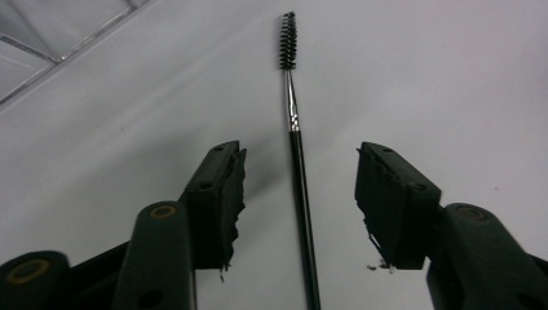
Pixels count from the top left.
What depth would a depth sensor at the camera report for the surface at [469, 226]? Answer: 0.064 m.
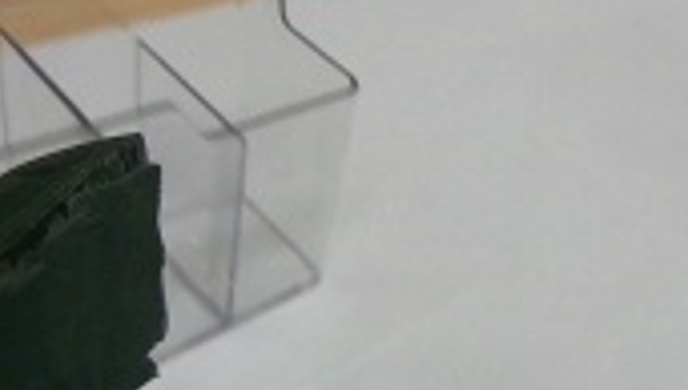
What depth would a depth sensor at the camera report for the surface at [271, 227]? Answer: 0.289 m.
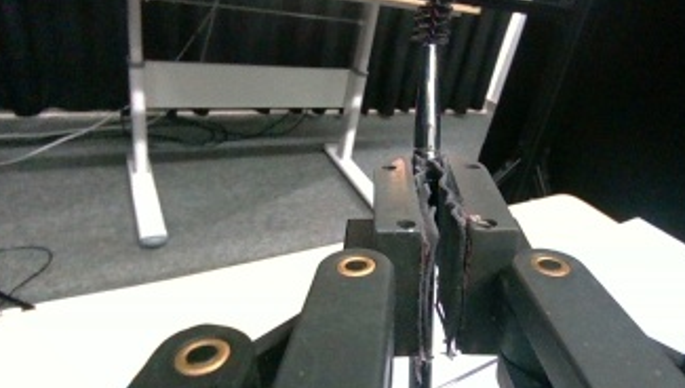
What depth would a depth sensor at the camera report for the surface at [540, 176]? Answer: 1.469 m.
